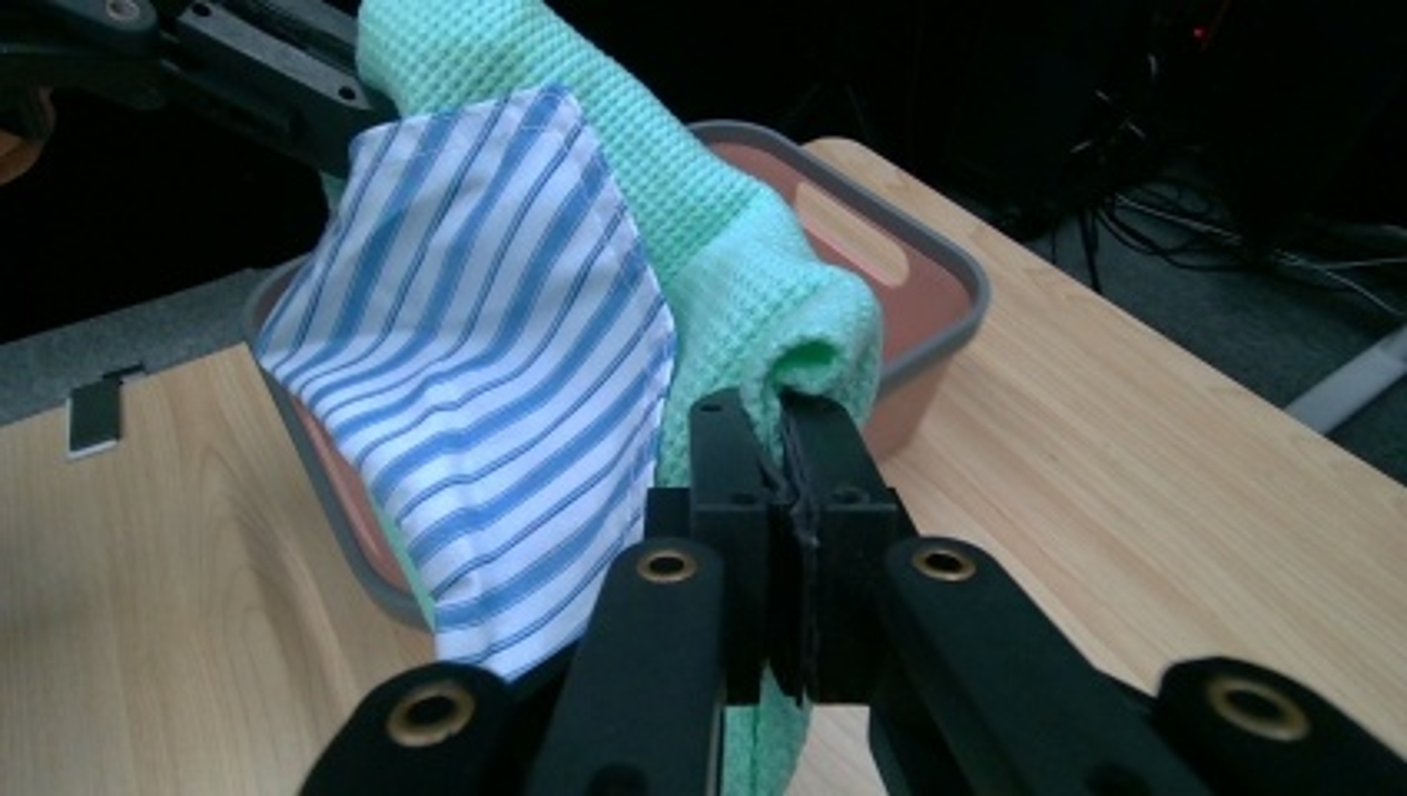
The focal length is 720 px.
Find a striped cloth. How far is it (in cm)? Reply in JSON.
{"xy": [466, 336], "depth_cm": 13.9}
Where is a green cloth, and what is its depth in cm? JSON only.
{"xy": [774, 310], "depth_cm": 10.3}
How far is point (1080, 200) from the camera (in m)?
1.60
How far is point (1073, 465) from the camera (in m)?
0.35
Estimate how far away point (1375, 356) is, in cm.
134.8
